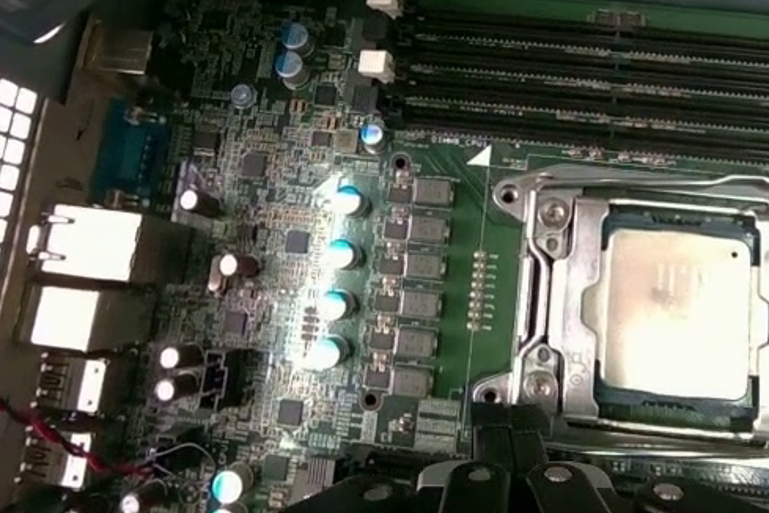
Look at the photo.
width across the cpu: 44 millimetres
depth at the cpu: 163 millimetres
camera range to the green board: 180 millimetres
